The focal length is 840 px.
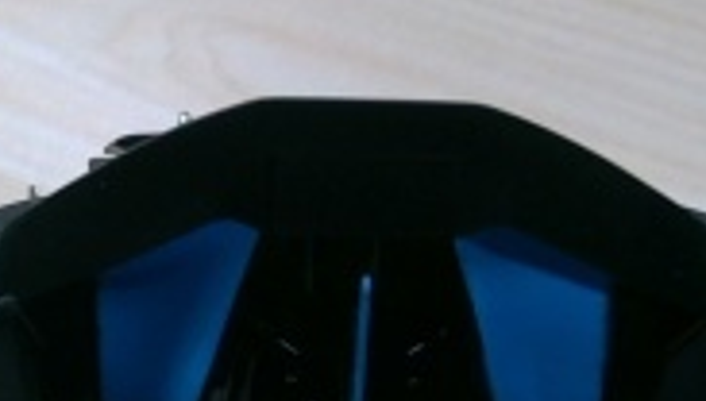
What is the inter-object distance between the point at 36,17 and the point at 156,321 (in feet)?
0.69

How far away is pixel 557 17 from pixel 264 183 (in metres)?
0.23

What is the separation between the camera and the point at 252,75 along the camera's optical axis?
0.26m

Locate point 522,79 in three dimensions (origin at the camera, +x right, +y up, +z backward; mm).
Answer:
(52, 38, -269)

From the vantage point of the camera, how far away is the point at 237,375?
8.3 centimetres

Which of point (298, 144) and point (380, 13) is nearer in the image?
point (298, 144)

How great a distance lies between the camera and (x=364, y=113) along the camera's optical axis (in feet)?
0.24

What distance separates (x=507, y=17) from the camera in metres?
0.28

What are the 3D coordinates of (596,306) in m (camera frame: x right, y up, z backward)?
(0.022, -0.010, -0.080)

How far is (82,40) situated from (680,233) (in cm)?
21.9

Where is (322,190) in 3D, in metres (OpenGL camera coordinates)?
(-0.003, 0.001, -0.075)

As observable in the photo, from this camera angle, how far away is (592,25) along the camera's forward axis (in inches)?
11.20

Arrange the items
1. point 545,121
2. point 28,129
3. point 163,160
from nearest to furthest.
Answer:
1. point 163,160
2. point 28,129
3. point 545,121

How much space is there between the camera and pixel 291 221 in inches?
2.97

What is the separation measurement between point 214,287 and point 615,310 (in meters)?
0.04

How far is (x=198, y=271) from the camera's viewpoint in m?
0.08

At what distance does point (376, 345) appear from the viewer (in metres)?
0.08

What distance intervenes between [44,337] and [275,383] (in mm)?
23

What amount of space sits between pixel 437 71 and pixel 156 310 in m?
0.20

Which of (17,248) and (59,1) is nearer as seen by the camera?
(17,248)

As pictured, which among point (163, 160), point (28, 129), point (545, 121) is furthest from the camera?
point (545, 121)

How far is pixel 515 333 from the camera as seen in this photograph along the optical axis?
8.0 cm

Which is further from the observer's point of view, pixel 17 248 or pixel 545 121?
pixel 545 121
